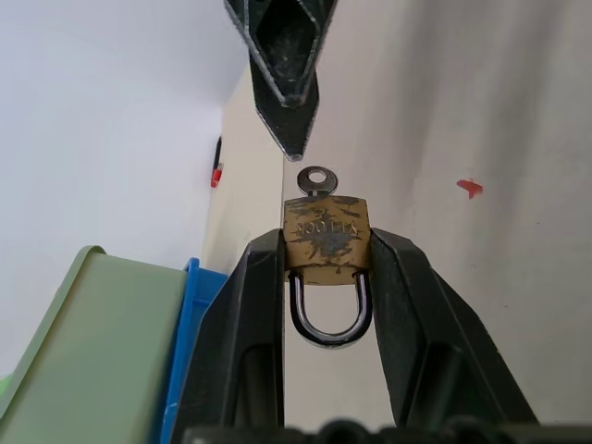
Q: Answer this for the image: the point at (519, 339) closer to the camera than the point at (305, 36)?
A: no
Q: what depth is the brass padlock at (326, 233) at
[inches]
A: 3.6
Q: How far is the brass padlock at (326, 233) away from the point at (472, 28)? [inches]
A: 6.4
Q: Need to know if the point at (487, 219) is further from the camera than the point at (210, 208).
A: no
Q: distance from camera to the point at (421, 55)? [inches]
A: 8.7
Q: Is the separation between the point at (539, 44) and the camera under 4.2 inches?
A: no
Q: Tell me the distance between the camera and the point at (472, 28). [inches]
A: 7.3
